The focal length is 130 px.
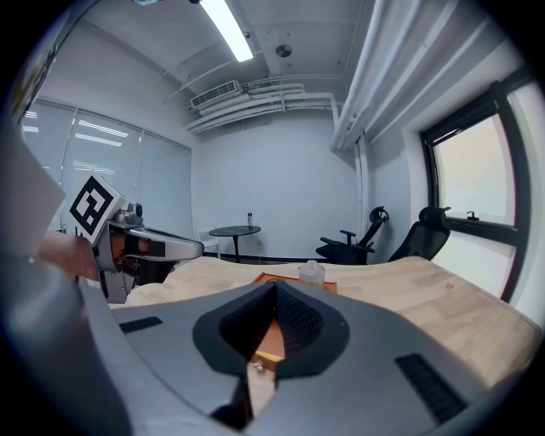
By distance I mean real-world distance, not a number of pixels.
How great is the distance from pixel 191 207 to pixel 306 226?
227.0 cm

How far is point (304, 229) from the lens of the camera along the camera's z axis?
2.125 meters

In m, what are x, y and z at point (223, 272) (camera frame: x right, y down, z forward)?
(-0.248, 0.273, 0.577)

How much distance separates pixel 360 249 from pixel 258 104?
8.128ft

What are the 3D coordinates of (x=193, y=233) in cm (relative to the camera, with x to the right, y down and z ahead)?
(-165.3, 34.3, 238.4)

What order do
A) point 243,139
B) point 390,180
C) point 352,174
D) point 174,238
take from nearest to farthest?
1. point 174,238
2. point 390,180
3. point 352,174
4. point 243,139

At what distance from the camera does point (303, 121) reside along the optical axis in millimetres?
1965

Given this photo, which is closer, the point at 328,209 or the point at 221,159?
the point at 328,209

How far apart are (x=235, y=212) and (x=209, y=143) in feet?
5.371

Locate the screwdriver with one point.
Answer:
(266,356)

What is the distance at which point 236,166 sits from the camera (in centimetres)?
227.2

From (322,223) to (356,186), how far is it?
0.836 meters

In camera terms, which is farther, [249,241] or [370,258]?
[249,241]

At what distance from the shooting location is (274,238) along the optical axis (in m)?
2.255

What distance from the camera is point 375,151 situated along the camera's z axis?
138.0 centimetres

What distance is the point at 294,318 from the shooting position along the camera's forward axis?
75 mm

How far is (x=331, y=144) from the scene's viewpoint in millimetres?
1793

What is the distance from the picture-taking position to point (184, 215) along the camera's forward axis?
7.163ft
